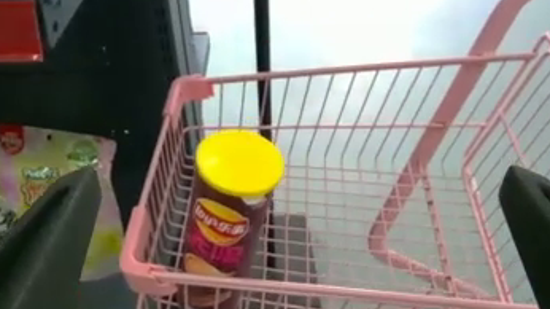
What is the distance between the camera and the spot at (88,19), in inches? 27.1
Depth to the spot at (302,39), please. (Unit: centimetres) 217.3
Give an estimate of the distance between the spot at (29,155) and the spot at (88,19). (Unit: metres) 0.199
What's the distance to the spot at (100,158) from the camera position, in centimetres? 58.5
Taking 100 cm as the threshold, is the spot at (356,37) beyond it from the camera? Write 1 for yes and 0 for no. 1
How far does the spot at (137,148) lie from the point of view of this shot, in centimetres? 82.8
